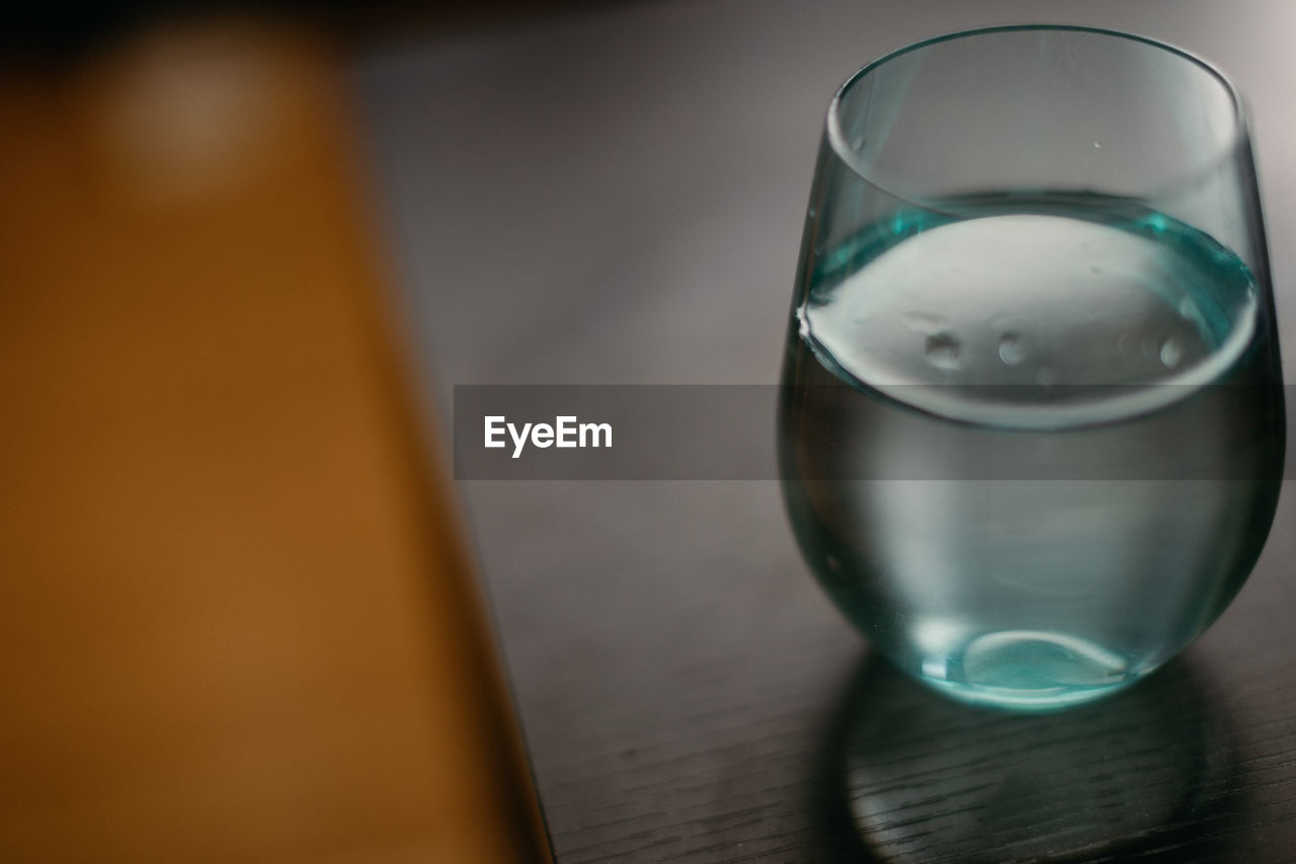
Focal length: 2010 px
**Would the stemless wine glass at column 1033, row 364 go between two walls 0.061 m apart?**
No

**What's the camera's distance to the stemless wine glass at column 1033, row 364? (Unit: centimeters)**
35.2 cm

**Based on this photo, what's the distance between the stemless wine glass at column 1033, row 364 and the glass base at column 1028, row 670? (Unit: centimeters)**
5.6 cm

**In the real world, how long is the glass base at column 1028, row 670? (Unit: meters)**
0.042 m

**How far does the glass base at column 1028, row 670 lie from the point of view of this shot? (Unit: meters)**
0.363 m

